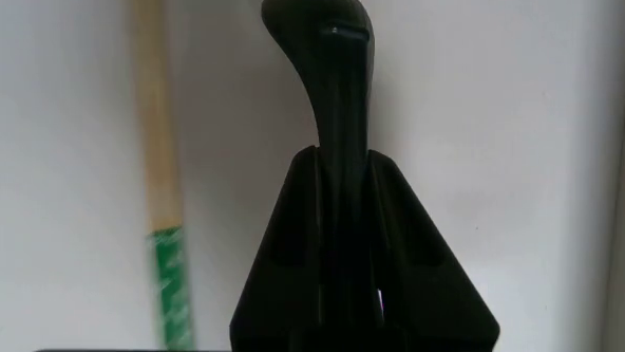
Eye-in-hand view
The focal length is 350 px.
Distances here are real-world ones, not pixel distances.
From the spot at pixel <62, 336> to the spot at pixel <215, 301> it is 7.9 cm.
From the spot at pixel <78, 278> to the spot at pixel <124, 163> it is 6.4 cm.
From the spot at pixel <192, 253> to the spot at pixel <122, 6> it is 12.4 cm.
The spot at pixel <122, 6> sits 15.9 cm from the camera.
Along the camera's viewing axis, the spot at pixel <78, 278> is 17.9 cm out.
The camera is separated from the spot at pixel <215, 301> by 18.6 cm.
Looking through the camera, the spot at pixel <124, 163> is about 17.6 cm away.
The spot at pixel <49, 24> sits 16.1 cm from the camera.
